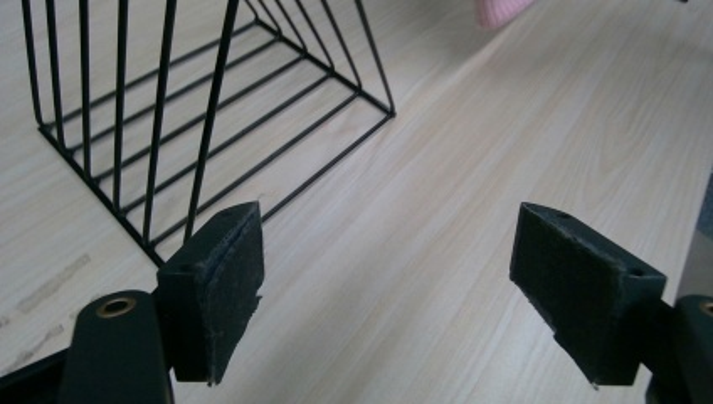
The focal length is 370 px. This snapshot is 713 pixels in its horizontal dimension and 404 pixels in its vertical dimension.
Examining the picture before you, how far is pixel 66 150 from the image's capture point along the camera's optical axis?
9.42 inches

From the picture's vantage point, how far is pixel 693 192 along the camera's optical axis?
0.909ft

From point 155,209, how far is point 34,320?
8.1 cm

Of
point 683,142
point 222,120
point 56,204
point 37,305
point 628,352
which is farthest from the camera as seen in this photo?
point 683,142

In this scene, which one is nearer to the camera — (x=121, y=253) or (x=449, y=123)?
(x=121, y=253)

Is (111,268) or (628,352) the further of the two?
(111,268)

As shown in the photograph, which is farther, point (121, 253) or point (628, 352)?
point (121, 253)

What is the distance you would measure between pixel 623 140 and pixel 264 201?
0.290 metres

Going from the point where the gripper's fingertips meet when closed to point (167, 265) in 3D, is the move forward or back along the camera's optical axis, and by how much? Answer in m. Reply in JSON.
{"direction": "back", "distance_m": 0.044}

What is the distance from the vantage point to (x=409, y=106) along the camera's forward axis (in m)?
0.295

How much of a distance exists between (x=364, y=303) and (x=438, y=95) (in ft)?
0.612

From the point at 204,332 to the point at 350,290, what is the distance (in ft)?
0.487

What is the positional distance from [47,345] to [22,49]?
0.247m

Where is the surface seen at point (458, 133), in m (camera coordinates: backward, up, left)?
(-0.285, 0.053, -0.079)

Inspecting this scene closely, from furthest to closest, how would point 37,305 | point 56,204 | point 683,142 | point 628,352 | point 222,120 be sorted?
point 683,142
point 222,120
point 56,204
point 37,305
point 628,352

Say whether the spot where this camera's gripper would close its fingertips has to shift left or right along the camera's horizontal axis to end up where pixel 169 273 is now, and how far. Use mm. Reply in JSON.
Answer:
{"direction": "left", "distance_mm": 44}

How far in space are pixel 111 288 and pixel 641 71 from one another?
0.471 meters

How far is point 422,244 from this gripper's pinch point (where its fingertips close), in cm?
12.6

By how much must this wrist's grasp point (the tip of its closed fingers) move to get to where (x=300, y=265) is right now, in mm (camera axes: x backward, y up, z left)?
(-105, -30, 43)

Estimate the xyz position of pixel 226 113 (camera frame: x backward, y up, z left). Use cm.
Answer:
(-27.4, 6.7, 9.8)

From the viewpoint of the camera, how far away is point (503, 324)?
21.3cm

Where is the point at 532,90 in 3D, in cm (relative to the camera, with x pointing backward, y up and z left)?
(-32.0, 9.9, -15.5)

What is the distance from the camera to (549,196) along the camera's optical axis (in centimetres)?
26.2

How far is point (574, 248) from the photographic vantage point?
6.5 cm

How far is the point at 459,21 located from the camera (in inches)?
14.24

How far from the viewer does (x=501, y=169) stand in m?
0.271

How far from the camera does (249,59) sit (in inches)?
12.04
